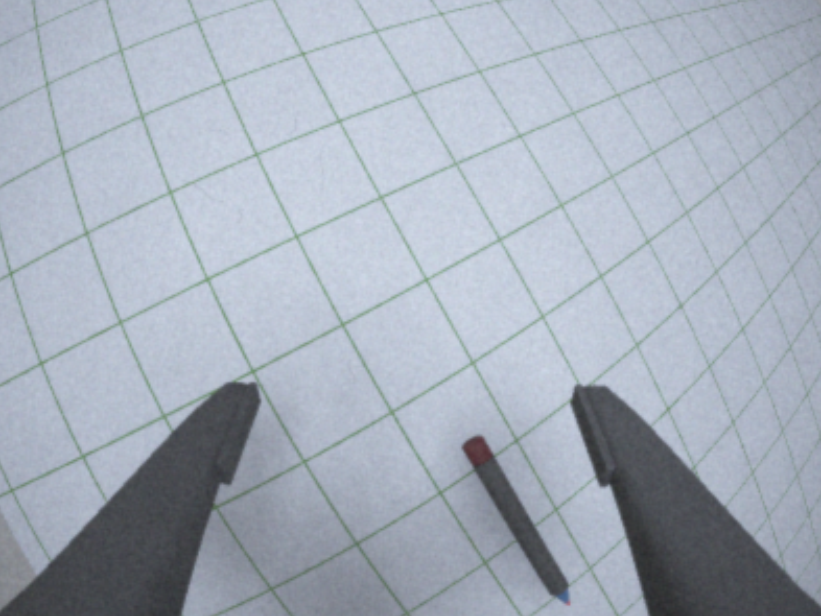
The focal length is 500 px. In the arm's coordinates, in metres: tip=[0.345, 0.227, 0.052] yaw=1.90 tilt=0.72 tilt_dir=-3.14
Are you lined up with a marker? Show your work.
Marker: pixel (517, 516)
Spot straight below the gripper: (358, 389)
Error right in the image ~ 0.075 m
Error up in the image ~ -0.066 m
Image right, in the arm's axes = (cos(yaw), sin(yaw)) = (cos(1.90), sin(1.90)) = (-0.323, 0.946)
Image up, in the arm's axes = (-sin(yaw), cos(yaw)) = (-0.946, -0.323)
Move = error right * image right + error up * image up = 0.075 * (-0.323, 0.946) + (-0.066) * (-0.946, -0.323) = (0.038, 0.092) m
Target = tip + move = (0.345, 0.227) + (0.038, 0.092) = (0.383, 0.319) m
Distance to move = sqrt(0.038**2 + 0.092**2) = 0.100 m
Lined up (within 0.02 m)? 0.100 >= 0.02, so no
